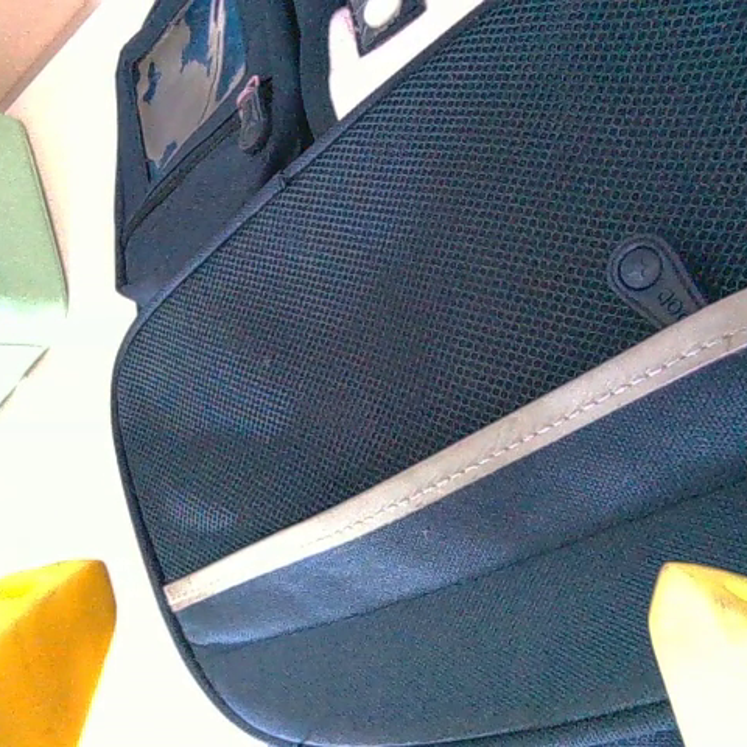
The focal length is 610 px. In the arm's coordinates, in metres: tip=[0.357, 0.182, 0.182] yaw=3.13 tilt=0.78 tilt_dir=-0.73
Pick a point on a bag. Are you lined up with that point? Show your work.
Bag: pixel (420, 455)
Going straight down, the gripper lands at: (512, 533)
Gap right in the picture ≈ -0.025 m
Gap up in the picture ≈ 0.015 m
Picture right, in the arm's axes = (cos(yaw), sin(yaw)) = (cos(3.13), sin(3.13)) = (-1.000, 0.012)
Picture up, in the arm's axes = (-sin(yaw), cos(yaw)) = (-0.012, -1.000)
Move = gap right × picture right + gap up × picture up = -0.025 × (-1.000, 0.012) + 0.015 × (-0.012, -1.000) = (0.025, -0.015) m
New position = tip + move = (0.357, 0.182) + (0.025, -0.015) = (0.382, 0.167) m
Length of the move = √(0.025² + (-0.015)²) = 0.029 m
Lined up (within 0.02 m)? 0.029 ≥ 0.02, so no
